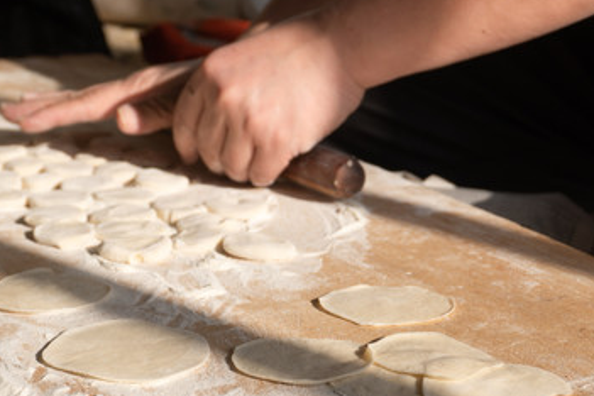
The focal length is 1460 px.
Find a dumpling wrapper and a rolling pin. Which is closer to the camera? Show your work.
Dumpling wrapper: at (127, 351), depth ≈ 80.7 cm
Rolling pin: at (327, 171), depth ≈ 100.3 cm
Depths: 80.7 < 100.3
Closer: dumpling wrapper
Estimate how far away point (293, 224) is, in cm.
98.4
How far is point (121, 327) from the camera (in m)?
0.831
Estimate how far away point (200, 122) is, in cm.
102.2
